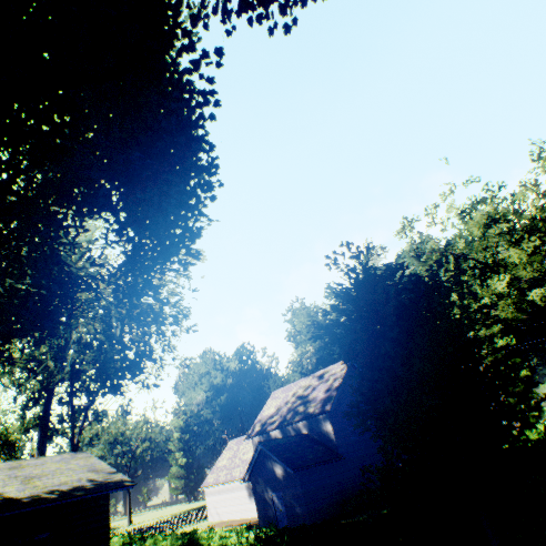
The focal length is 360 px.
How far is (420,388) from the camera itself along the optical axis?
335 inches

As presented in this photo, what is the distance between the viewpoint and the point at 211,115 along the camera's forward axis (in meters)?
11.2

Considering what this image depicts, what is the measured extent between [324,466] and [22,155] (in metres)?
26.4

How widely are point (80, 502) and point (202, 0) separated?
1652 cm

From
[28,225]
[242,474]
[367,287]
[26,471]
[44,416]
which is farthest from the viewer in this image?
[242,474]

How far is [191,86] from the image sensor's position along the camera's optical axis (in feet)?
31.5

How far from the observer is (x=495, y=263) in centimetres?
3324

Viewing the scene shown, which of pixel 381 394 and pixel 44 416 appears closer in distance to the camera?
pixel 381 394

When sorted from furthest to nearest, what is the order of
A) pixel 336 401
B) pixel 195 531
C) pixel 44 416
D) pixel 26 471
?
pixel 336 401 > pixel 44 416 > pixel 195 531 > pixel 26 471

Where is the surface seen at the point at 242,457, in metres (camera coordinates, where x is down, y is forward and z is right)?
(20.50, 38.31, -3.43)

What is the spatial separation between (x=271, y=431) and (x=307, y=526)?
21.1 m

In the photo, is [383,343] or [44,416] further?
[44,416]

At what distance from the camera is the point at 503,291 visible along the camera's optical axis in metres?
28.1

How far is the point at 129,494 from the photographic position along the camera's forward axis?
2435 inches

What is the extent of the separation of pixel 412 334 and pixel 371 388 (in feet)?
5.95

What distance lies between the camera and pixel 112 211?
13.1 metres

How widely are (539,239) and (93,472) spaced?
32581 mm

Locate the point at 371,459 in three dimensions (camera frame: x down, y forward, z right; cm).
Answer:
(1562, 2972, 811)

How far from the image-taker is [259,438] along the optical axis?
34.1 meters

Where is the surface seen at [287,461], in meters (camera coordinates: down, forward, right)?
(13.23, 24.53, 1.01)

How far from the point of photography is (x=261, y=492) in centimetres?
2608

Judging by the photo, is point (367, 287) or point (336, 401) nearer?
point (367, 287)

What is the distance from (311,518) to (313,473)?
2814mm
